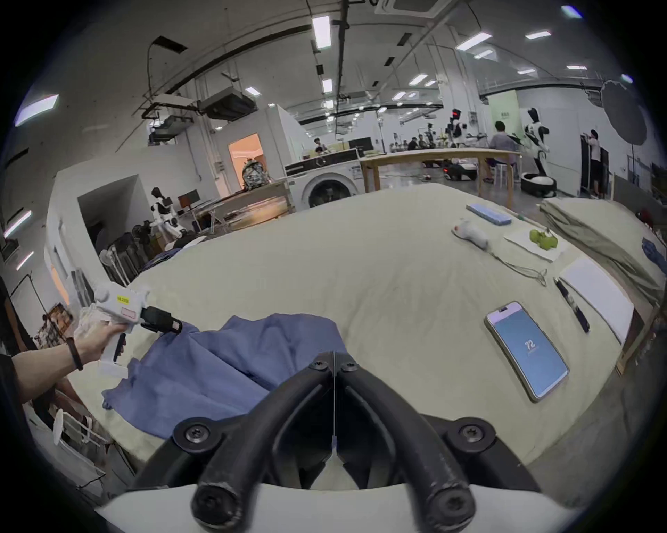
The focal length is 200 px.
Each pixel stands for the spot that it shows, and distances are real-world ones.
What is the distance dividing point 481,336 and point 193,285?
788 millimetres

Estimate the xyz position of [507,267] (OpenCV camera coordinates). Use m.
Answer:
(0.355, 0.001, 0.302)

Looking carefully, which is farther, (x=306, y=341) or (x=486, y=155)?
(x=486, y=155)

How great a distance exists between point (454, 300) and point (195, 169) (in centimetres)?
723.7

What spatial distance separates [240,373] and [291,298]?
0.186 metres

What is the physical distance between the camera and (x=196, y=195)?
186.41 inches

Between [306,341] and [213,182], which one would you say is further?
[213,182]

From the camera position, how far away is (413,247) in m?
0.456

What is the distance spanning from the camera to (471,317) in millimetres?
247

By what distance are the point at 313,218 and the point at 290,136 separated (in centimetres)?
675.9

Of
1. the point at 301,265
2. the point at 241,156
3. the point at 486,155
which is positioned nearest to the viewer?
the point at 301,265

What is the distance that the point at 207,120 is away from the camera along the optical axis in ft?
14.469

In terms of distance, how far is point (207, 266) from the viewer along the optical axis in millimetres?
704

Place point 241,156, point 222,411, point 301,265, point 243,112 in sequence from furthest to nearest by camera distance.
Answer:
point 241,156 > point 243,112 > point 301,265 > point 222,411

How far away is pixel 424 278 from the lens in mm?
353

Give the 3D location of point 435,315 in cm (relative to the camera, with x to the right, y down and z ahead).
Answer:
(15.9, 7.6, 27.5)

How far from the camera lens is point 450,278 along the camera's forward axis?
33.3cm

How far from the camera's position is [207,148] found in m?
4.683

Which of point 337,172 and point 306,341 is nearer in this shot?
point 306,341

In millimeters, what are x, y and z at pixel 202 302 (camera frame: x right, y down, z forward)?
(-371, 102, 474)

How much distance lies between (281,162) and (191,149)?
3119mm

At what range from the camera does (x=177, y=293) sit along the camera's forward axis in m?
0.557

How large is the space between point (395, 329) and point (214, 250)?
924mm
